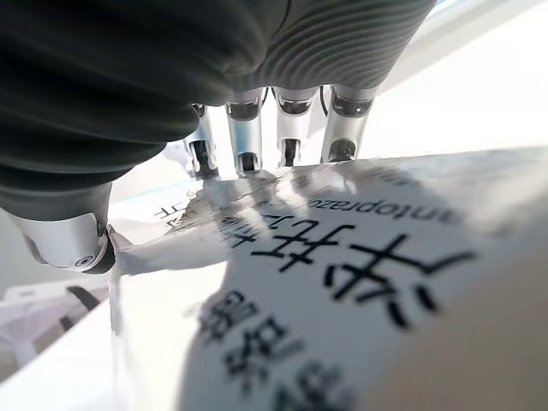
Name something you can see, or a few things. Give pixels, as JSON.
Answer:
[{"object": "white box", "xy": [342, 308]}]

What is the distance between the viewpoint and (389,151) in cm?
72.5
